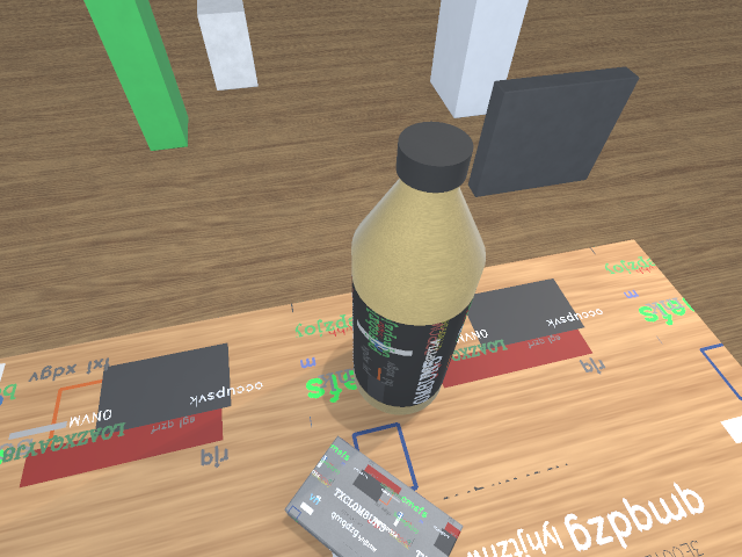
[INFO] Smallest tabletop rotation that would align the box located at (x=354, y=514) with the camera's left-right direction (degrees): 34°
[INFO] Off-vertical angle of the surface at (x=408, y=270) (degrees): 28°
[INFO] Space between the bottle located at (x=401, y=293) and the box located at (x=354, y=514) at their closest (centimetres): 3.6 centimeters
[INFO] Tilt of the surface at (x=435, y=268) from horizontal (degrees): 62°
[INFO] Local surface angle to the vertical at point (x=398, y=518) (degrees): 90°
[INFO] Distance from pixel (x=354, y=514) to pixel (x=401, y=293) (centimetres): 14.4 centimeters
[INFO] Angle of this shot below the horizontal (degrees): 52°
